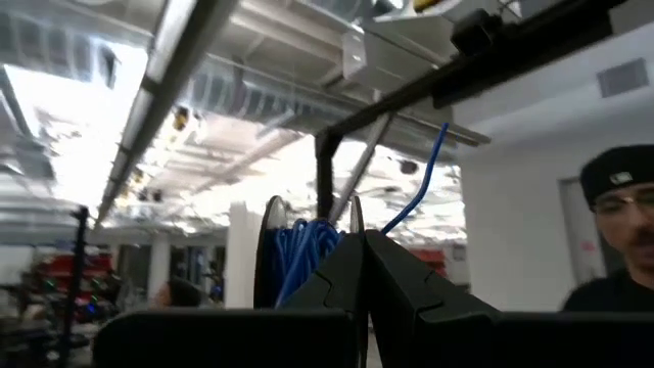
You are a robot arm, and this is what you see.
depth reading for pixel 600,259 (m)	2.81
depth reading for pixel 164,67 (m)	1.48
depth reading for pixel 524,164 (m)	3.31
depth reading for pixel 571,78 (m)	3.04
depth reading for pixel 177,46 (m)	1.32
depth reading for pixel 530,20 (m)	0.42
